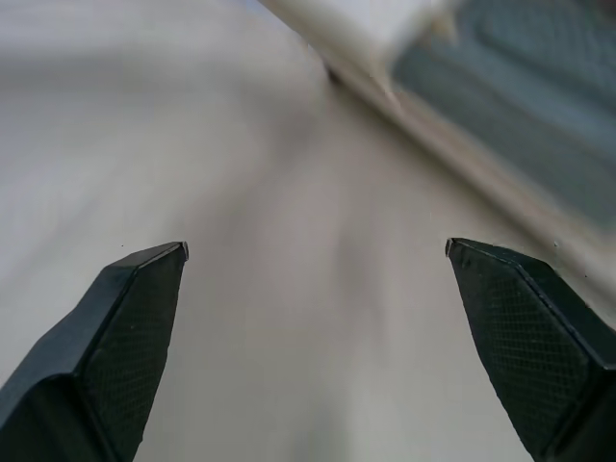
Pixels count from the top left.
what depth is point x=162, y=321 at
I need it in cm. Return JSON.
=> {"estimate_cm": 8.3}
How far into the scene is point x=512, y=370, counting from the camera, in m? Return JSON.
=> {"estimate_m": 0.072}
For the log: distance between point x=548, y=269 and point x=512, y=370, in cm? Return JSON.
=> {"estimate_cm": 2.1}
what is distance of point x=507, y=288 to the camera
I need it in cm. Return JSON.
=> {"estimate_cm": 7.4}
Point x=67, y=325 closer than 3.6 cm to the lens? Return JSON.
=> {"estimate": false}
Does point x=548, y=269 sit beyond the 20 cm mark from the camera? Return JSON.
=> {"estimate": false}
